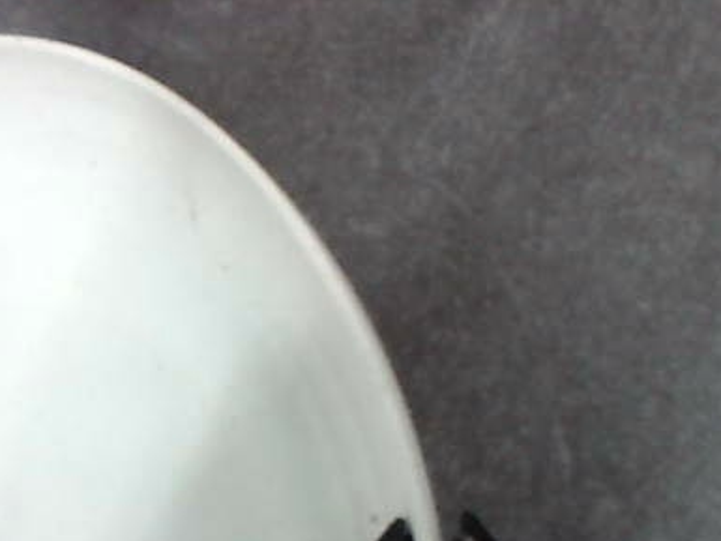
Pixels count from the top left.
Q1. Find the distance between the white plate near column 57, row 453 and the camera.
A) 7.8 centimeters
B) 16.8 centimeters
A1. B

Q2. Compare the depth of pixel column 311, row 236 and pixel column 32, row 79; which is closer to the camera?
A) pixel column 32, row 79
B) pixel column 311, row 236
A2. B

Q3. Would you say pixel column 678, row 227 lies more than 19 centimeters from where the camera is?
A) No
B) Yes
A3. A

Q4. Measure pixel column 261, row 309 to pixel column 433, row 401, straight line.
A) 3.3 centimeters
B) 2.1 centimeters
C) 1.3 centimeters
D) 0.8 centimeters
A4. A

